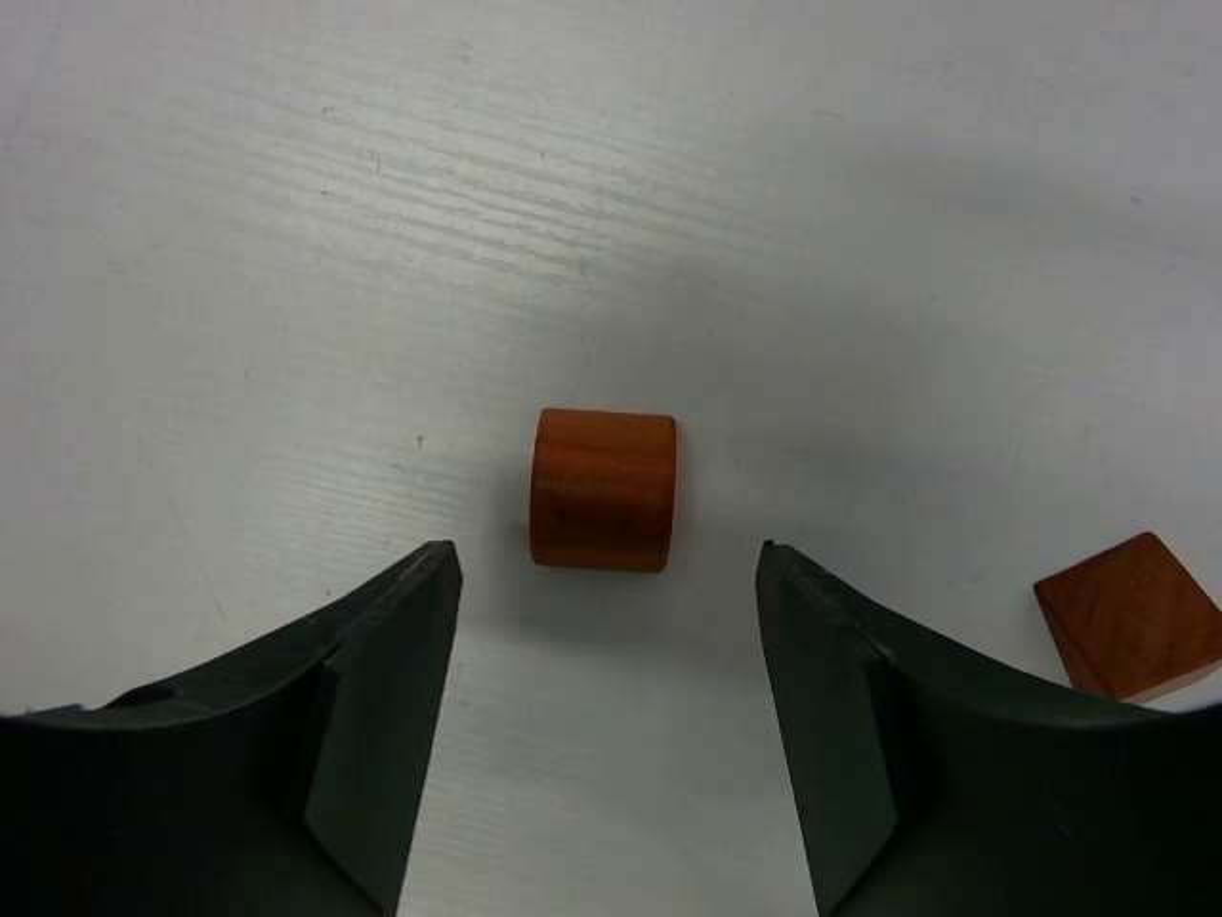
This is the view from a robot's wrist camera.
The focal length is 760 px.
| the loose orange-brown block located at 604,490 width (real) | 3 cm |
| the loose orange-brown block located at 604,490 z distance from camera | 16 cm |
| the flat reddish block located at 1131,614 range from camera | 16 cm |
